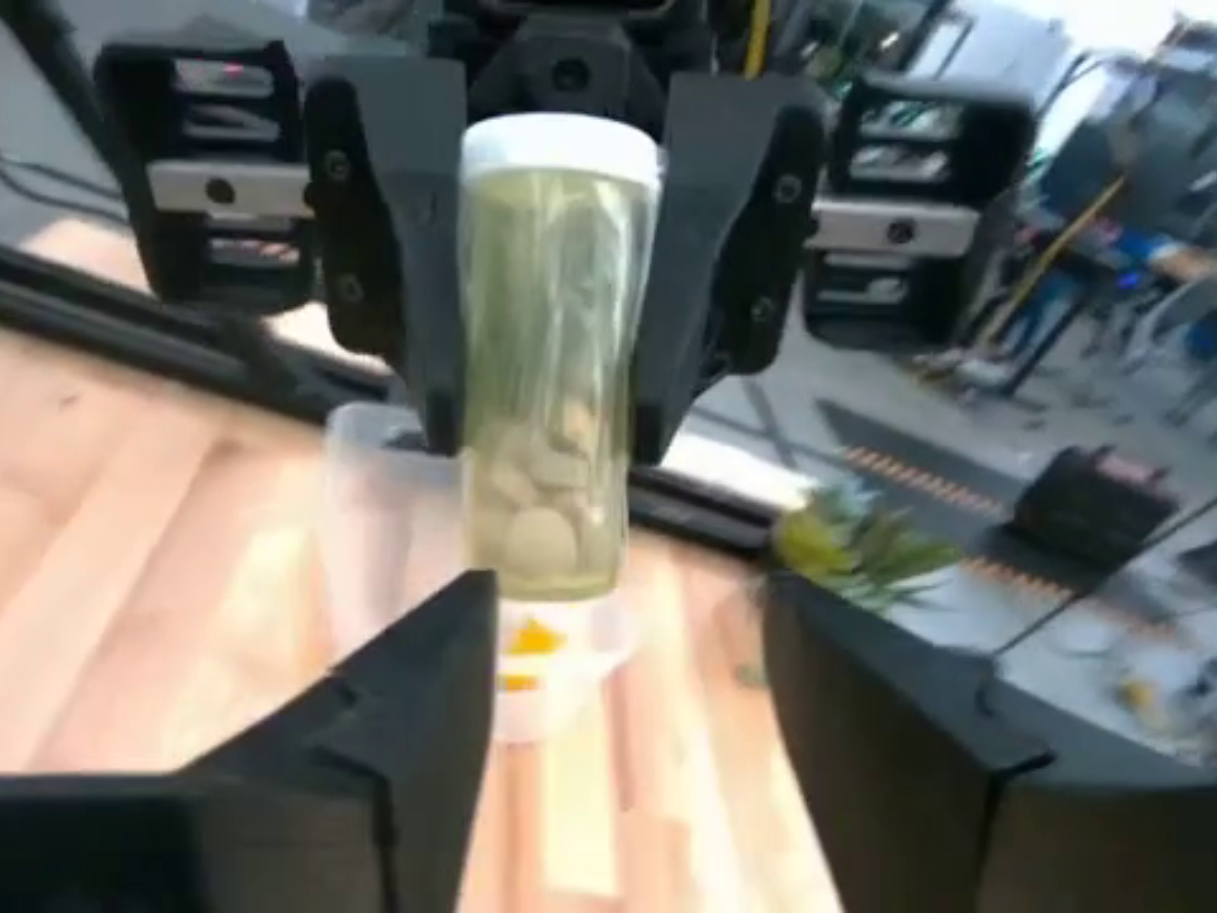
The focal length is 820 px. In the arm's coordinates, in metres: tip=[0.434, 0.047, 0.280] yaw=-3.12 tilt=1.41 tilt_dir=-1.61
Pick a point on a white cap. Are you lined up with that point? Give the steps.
White cap: at (586, 143)
Where the gripper would land if lowered vertically: below the image
Offset right in the image ~ -0.027 m
Offset up in the image ~ 0.026 m
Image right, in the arm's axes = (cos(yaw), sin(yaw)) = (cos(-3.12), sin(-3.12)) = (-1.000, -0.022)
Image up, in the arm's axes = (-sin(yaw), cos(yaw)) = (0.022, -1.000)
Move = offset right * image right + offset up * image up = -0.027 * (-1.000, -0.022) + 0.026 * (0.022, -1.000) = (0.028, -0.025) m
New position = tip + move = (0.434, 0.047) + (0.028, -0.025) = (0.462, 0.022) m
Distance to move = sqrt(0.028**2 + (-0.025)**2) = 0.038 m
Lined up (within 0.02 m)? 0.038 >= 0.02, so no
